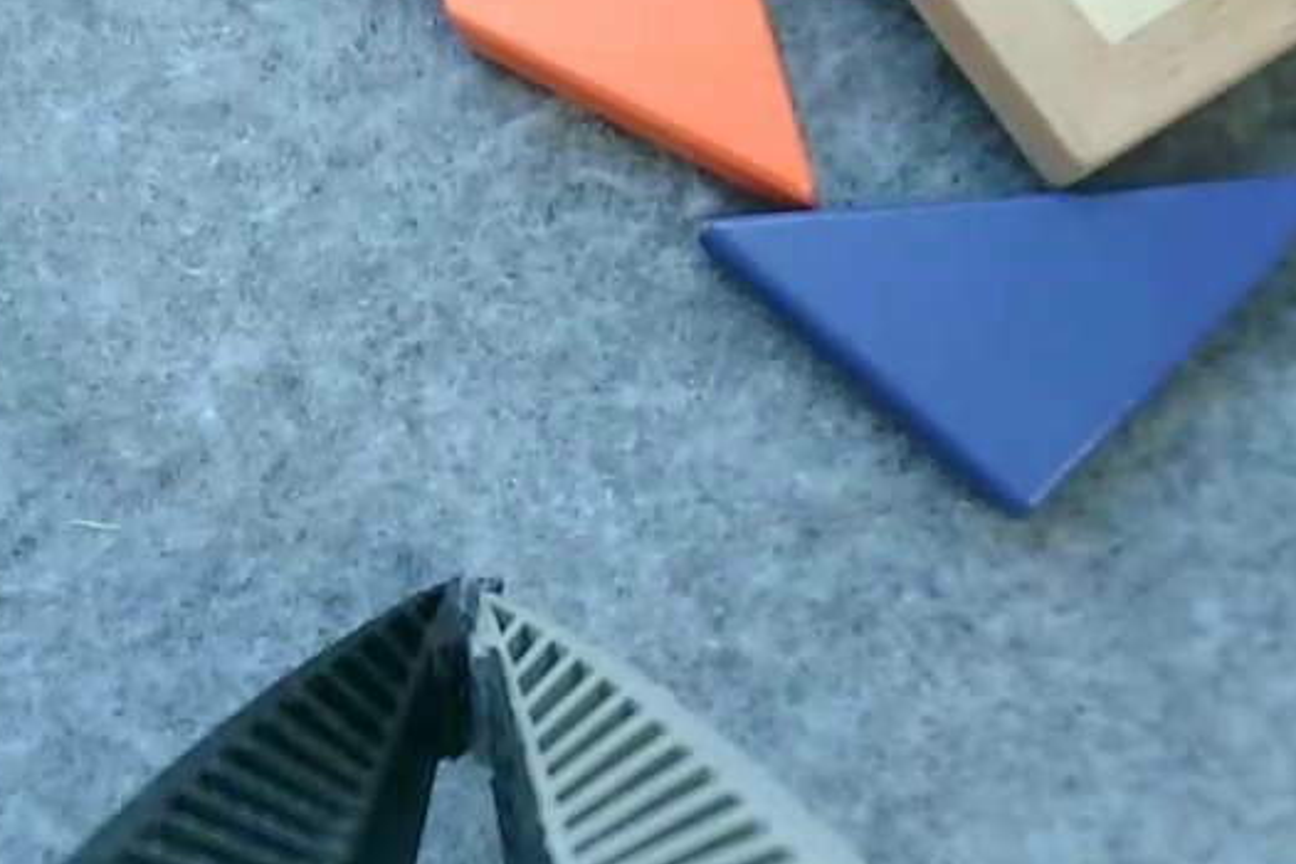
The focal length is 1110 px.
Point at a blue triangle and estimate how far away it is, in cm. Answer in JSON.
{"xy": [1013, 327], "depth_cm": 12.0}
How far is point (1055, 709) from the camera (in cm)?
12.5
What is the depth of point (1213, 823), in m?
0.121
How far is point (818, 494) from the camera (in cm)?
13.1
